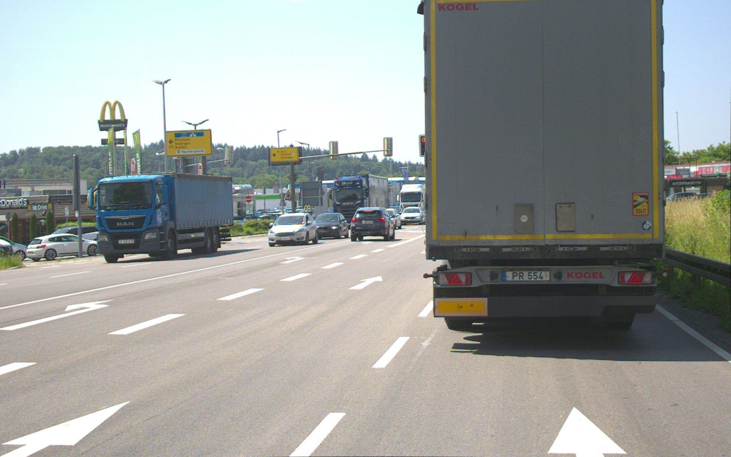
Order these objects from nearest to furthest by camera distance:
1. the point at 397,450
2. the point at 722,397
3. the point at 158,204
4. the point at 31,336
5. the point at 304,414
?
the point at 397,450, the point at 304,414, the point at 722,397, the point at 31,336, the point at 158,204

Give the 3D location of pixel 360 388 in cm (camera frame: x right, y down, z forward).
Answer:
(-2, 142, 1134)

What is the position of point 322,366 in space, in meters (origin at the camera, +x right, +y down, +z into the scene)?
(-0.41, 1.41, 13.00)

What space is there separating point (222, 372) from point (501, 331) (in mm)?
5089

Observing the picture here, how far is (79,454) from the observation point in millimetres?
8233

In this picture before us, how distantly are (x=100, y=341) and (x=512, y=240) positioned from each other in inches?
209

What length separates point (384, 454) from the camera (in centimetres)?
821

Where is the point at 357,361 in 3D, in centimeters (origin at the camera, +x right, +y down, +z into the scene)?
(-6, 141, 1338)

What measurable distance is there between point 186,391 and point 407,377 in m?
2.16

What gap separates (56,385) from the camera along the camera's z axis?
1169 cm

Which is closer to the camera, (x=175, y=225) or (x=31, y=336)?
(x=31, y=336)

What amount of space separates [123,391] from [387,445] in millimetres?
3684

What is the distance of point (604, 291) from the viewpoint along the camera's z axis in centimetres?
1434

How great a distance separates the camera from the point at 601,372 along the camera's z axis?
12.4 m

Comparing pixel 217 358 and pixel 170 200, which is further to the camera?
pixel 170 200

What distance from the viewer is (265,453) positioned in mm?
8248

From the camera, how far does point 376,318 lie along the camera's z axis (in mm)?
18643

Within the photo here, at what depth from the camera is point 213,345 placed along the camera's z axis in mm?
15069

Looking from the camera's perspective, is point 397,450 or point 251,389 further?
point 251,389

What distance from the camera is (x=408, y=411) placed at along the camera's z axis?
1012 centimetres

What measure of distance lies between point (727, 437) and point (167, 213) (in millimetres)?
38387

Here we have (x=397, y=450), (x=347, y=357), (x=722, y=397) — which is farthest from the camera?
(x=347, y=357)

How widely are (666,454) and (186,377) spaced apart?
17.5 feet
